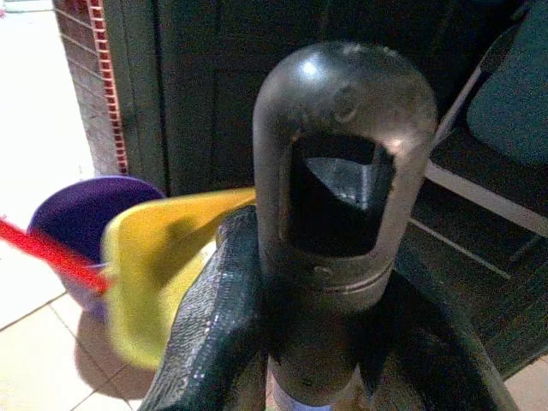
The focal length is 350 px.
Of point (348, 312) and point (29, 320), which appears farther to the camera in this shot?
point (29, 320)

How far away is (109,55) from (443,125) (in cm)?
86.4

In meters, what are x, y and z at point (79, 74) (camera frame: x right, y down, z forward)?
(-0.482, -0.313, 0.850)

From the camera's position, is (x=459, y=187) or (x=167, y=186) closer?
(x=459, y=187)

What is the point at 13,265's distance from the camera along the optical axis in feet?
2.988

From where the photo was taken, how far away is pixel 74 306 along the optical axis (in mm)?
870

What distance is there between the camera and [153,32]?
730 millimetres

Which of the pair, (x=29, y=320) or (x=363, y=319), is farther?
(x=29, y=320)

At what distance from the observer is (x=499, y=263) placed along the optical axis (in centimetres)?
90.0

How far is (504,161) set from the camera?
2.881ft

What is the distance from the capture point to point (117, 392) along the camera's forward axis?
0.762 metres

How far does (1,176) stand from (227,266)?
139.4cm

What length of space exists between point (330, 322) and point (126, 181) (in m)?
0.866

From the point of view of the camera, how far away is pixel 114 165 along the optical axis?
0.965 meters

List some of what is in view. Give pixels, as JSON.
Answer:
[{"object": "broom handle", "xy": [342, 214]}]

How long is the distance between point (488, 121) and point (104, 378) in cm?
112.6

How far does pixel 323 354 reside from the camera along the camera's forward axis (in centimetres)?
7.1

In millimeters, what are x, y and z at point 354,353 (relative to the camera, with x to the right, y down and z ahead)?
(16, 31, 72)
